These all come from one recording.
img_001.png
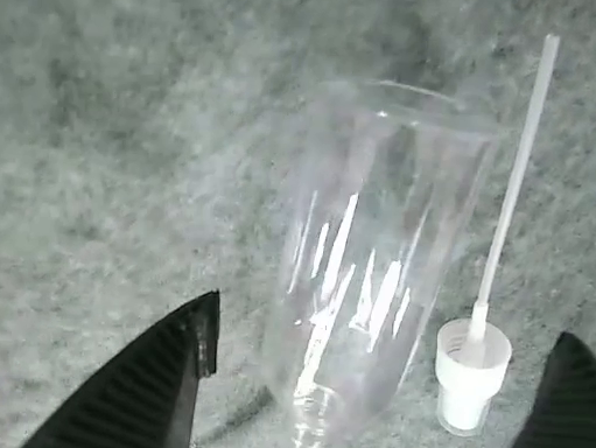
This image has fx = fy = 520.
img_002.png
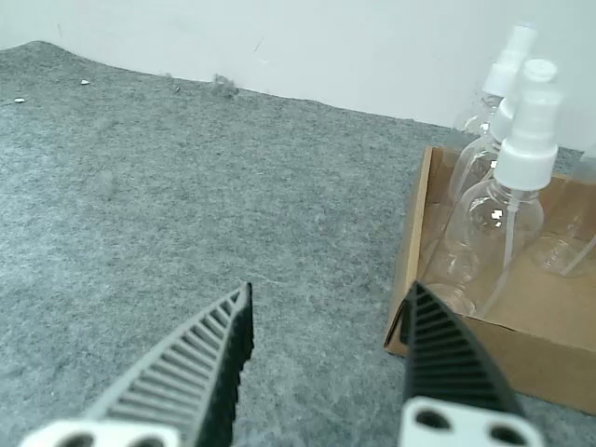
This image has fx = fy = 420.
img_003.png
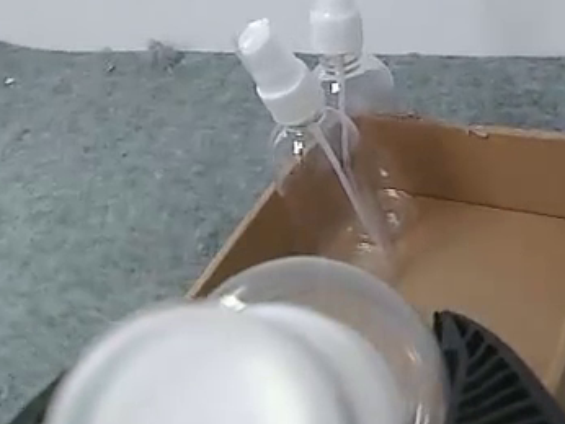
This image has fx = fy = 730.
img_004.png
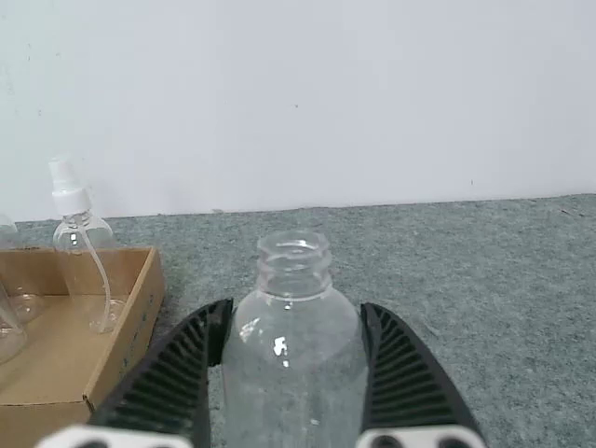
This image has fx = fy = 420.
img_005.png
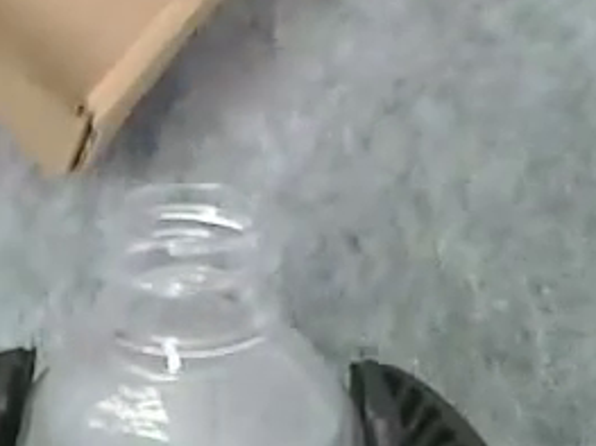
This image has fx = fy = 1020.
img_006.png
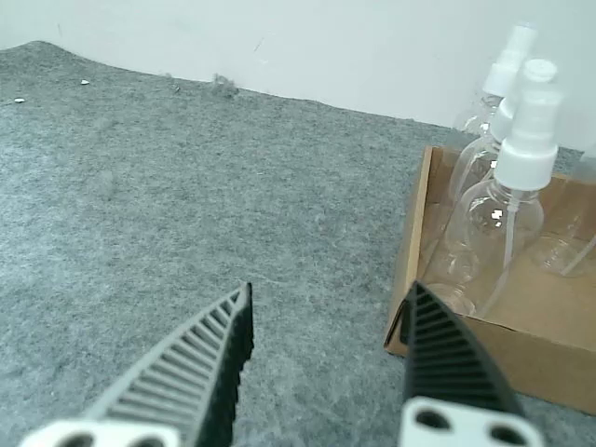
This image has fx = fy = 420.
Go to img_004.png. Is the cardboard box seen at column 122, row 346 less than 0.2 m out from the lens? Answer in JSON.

{"result": false}

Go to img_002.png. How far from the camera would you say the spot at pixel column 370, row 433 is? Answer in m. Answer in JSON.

{"result_m": 0.229}

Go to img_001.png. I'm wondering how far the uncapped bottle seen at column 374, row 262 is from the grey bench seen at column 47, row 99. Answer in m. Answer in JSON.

{"result_m": 0.107}

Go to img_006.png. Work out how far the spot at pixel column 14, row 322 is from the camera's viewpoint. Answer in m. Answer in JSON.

{"result_m": 0.268}

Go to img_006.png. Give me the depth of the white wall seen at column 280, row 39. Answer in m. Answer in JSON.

{"result_m": 0.528}

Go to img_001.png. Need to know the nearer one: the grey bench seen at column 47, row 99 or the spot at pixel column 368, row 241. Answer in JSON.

{"result": "grey bench seen at column 47, row 99"}

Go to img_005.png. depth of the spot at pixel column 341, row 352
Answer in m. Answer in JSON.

{"result_m": 0.254}

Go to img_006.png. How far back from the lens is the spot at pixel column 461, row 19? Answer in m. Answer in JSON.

{"result_m": 0.455}

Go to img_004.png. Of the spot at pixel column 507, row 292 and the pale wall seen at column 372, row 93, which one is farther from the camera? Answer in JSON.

{"result": "pale wall seen at column 372, row 93"}

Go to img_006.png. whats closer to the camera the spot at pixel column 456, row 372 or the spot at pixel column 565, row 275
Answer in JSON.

{"result": "spot at pixel column 456, row 372"}

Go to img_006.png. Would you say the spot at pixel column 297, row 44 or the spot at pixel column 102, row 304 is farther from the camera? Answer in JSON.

{"result": "spot at pixel column 297, row 44"}

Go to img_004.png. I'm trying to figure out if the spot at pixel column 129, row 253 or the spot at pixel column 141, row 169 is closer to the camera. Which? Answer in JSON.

{"result": "spot at pixel column 129, row 253"}

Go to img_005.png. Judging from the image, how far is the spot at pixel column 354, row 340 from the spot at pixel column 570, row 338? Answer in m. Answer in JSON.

{"result_m": 0.059}

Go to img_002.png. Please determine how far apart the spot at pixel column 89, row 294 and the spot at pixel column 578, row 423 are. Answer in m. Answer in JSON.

{"result_m": 0.312}

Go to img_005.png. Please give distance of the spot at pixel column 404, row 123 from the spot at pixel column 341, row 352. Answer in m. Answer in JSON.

{"result_m": 0.063}

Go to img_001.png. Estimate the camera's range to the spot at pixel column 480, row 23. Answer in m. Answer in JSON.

{"result_m": 0.145}

